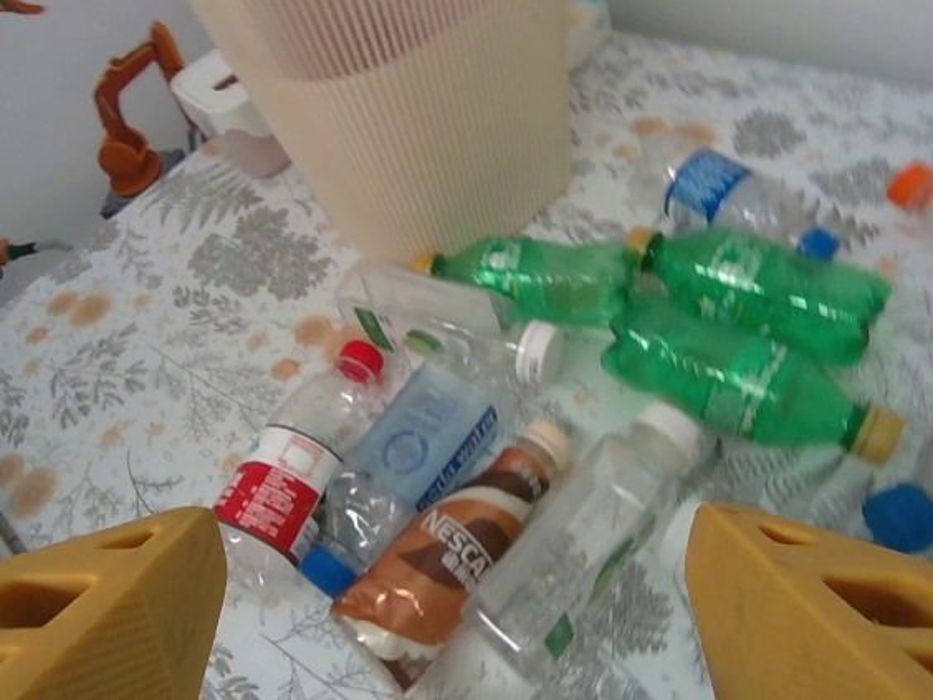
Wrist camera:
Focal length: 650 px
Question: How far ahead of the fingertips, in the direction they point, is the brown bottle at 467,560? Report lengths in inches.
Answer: roughly 6.8 in

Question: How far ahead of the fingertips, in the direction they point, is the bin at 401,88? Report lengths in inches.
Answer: roughly 13.2 in

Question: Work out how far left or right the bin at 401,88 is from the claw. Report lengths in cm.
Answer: 3.1 cm to the left

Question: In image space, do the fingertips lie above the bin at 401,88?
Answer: no

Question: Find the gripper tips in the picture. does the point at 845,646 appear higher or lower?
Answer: lower

